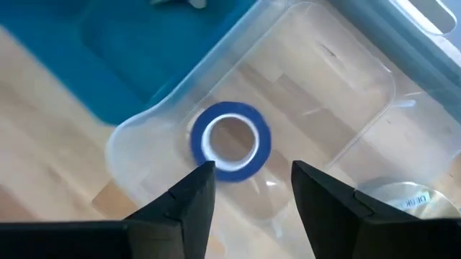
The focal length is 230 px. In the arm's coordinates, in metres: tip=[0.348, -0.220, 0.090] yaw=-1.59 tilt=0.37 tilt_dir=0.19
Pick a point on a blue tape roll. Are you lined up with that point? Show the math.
Blue tape roll: pixel (234, 171)
Spot straight below the gripper: (256, 154)
Offset right in the picture ≈ -0.016 m
Offset up in the picture ≈ -0.013 m
Picture right, in the arm's axes = (cos(yaw), sin(yaw)) = (cos(-1.59), sin(-1.59)) = (-0.019, -1.000)
Picture up, in the arm's axes = (-sin(yaw), cos(yaw)) = (1.000, -0.019)
Move = offset right × picture right + offset up × picture up = -0.016 × (-0.019, -1.000) + (-0.013) × (1.000, -0.019) = (-0.013, 0.016) m
Target = tip + move = (0.348, -0.220) + (-0.013, 0.016) = (0.335, -0.204) m
Length of the move = √((-0.013)² + 0.016²) = 0.021 m
Lined up (within 0.02 m)? 0.021 ≥ 0.02, so no
